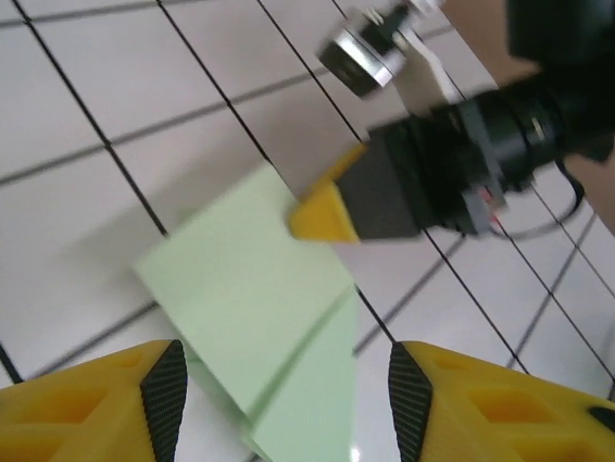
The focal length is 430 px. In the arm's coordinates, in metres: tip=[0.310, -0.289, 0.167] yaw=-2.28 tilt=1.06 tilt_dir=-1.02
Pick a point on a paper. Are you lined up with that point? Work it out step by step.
Paper: at (255, 298)
Going straight down, the gripper lands at: (136, 407)
Error right in the image ≈ 0.044 m
Error up in the image ≈ 0.051 m
Image right, in the arm's axes = (cos(yaw), sin(yaw)) = (cos(-2.28), sin(-2.28)) = (-0.651, -0.759)
Image up, in the arm's axes = (-sin(yaw), cos(yaw)) = (0.759, -0.651)
Move = error right × image right + error up × image up = 0.044 × (-0.651, -0.759) + 0.051 × (0.759, -0.651) = (0.010, -0.067) m
New position = tip + move = (0.310, -0.289) + (0.010, -0.067) = (0.320, -0.356) m
Length of the move = √(0.010² + (-0.067)²) = 0.068 m
Lined up (within 0.02 m)? 0.068 ≥ 0.02, so no
